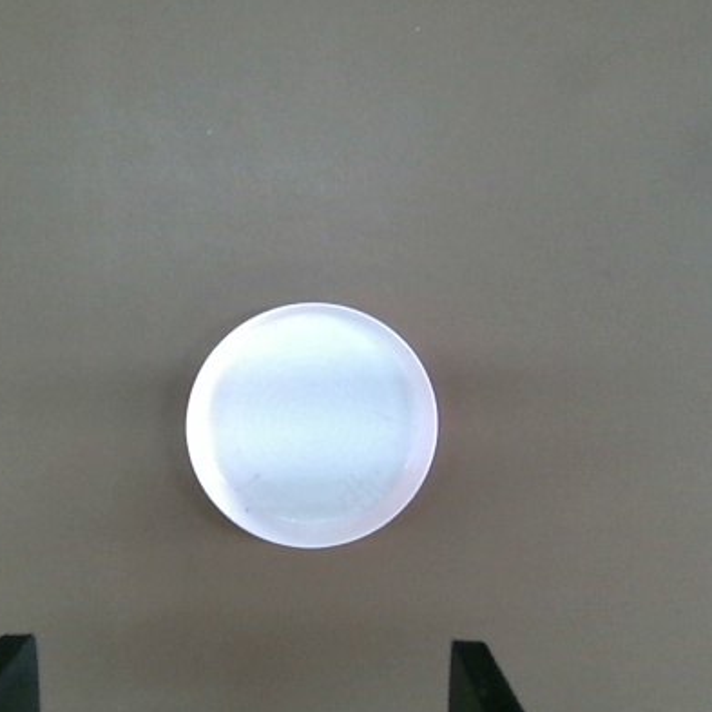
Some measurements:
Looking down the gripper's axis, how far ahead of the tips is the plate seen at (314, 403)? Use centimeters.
36.5 cm.
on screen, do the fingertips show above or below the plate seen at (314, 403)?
Below.
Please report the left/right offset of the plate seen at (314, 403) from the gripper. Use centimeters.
2.8 cm to the right.
